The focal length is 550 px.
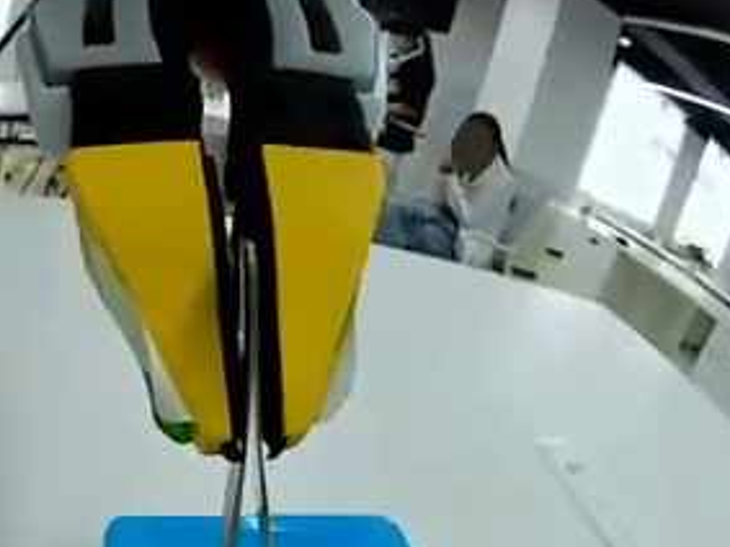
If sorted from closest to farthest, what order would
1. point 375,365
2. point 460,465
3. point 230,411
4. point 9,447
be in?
point 230,411, point 9,447, point 460,465, point 375,365

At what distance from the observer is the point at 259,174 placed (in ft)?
0.287

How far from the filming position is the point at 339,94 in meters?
0.102

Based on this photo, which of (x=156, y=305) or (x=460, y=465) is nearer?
(x=156, y=305)

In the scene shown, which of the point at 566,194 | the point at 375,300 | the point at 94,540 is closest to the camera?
the point at 94,540

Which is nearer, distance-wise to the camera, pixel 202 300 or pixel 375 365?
pixel 202 300

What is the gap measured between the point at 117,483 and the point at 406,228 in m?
2.146

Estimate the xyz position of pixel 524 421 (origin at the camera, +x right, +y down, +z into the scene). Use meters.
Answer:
(0.147, 0.125, 0.464)

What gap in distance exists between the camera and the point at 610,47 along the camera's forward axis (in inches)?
157.08

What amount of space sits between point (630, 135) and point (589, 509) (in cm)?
522.8

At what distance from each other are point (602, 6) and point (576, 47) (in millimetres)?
500

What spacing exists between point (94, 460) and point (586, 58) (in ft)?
15.166

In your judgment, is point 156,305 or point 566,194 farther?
point 566,194

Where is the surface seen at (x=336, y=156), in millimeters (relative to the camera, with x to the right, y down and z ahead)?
(-4, -20, 92)

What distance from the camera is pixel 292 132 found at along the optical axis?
0.093 meters

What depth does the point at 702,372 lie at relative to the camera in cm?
215.5

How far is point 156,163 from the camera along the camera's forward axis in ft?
0.263

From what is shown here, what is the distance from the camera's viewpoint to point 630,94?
459.5 centimetres

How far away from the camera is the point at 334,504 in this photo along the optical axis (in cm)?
28.6

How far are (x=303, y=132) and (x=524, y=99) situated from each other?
4345 mm

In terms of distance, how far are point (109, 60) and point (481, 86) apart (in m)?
4.804

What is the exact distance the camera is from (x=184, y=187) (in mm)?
80

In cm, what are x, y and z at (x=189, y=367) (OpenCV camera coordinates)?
(-2.4, 1.2, 7.0)
